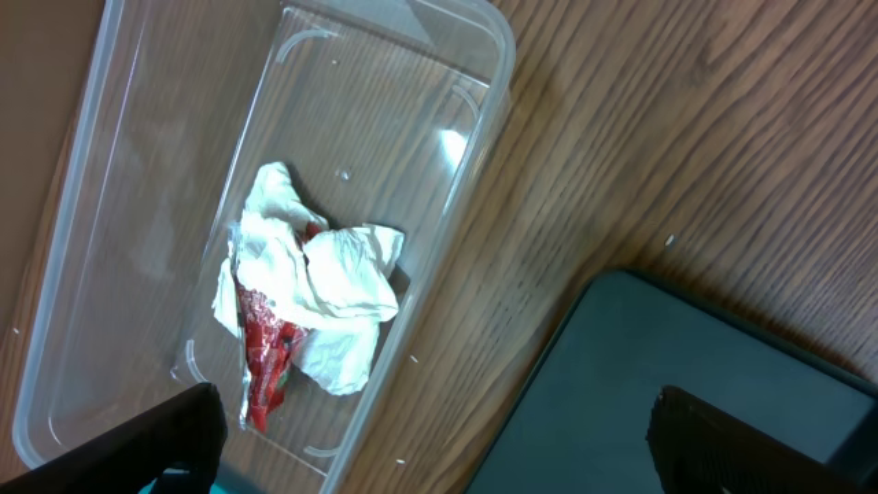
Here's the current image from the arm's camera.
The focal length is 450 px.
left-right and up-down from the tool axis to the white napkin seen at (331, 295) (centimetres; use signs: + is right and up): -6.2, -6.4
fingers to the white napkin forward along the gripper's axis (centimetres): 15.2
